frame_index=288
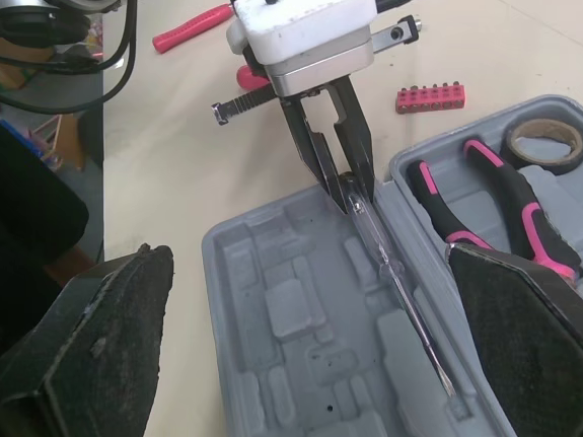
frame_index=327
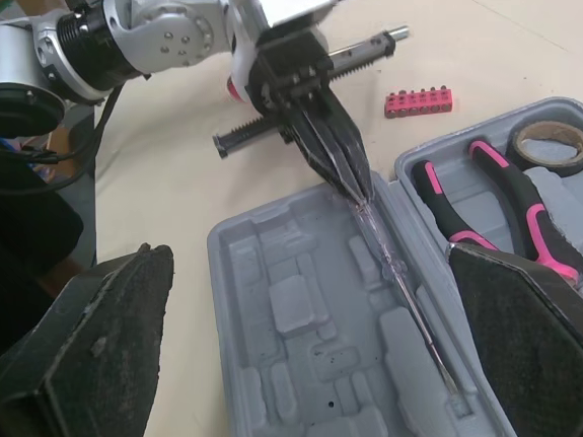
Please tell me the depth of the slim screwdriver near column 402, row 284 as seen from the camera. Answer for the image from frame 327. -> 8.1 inches
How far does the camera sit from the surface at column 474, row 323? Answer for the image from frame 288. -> 3.5 inches
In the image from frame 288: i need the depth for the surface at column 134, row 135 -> 15.9 inches
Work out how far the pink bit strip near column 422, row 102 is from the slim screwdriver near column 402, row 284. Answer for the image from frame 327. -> 6.1 inches
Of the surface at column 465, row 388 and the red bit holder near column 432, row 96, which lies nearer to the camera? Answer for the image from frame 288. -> The surface at column 465, row 388
